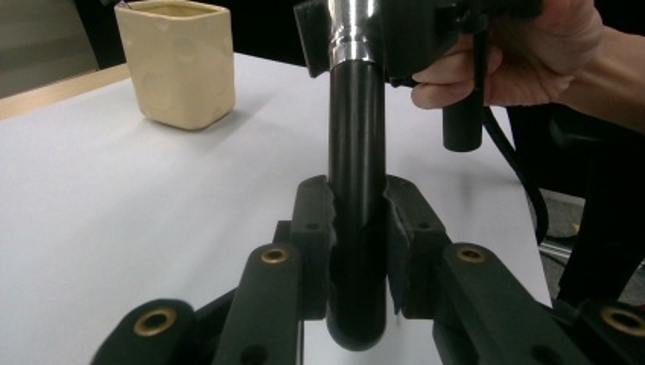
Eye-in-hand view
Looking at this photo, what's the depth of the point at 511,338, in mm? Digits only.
47
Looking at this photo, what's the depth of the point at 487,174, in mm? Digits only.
332
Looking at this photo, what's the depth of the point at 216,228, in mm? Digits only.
233
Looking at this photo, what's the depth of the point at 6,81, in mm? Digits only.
1226
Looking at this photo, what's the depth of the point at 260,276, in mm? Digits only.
63
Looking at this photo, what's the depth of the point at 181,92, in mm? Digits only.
308
